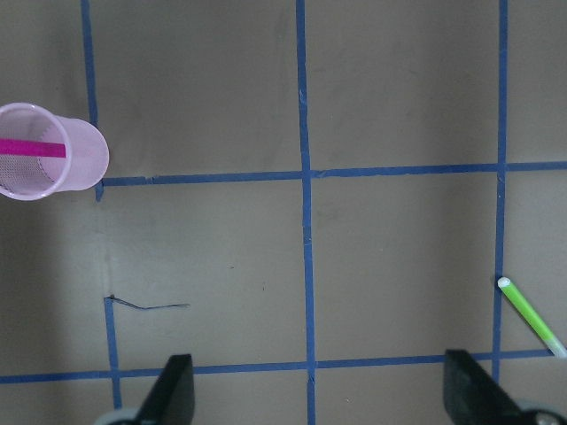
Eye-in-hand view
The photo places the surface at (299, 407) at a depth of 20.8 in.
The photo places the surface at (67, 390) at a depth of 20.3 in.
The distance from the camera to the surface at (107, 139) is 19.0 in.
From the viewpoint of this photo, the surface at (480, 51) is 19.0 in away.
